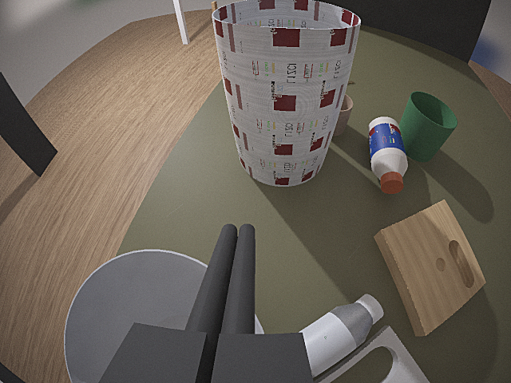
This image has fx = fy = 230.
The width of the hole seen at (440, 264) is 1.7 cm.
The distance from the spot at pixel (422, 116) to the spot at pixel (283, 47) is 23.9 cm.
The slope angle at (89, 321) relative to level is 67 deg.
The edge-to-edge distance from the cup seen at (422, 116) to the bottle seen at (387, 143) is 0.9 cm.
